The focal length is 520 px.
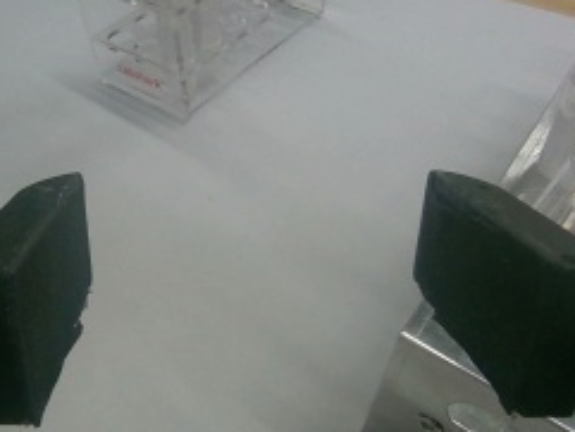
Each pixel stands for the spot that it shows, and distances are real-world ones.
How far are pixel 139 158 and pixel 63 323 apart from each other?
21.6 cm

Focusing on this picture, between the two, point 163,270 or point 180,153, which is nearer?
point 163,270

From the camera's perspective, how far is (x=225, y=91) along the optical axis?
1.081 feet

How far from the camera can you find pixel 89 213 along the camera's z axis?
25.8cm

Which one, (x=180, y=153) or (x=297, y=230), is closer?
(x=297, y=230)

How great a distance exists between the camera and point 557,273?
7.4cm

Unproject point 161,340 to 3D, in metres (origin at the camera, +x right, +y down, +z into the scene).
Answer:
(-0.053, 0.052, 0.213)

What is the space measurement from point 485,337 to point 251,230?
0.575ft

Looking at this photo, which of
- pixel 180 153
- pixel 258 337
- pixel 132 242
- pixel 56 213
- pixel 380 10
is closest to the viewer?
pixel 56 213

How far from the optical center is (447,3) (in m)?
0.406

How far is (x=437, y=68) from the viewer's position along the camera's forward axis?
0.350 meters

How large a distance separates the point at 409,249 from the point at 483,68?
0.535 feet

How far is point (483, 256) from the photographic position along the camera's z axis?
8.7 centimetres

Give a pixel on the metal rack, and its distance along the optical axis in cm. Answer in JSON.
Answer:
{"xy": [452, 402], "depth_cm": 14.7}

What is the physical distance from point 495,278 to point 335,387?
0.438 ft

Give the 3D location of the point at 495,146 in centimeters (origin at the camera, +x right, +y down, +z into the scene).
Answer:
(11.2, -3.8, 30.0)

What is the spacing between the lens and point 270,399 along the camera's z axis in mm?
200

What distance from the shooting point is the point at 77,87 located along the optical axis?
331mm
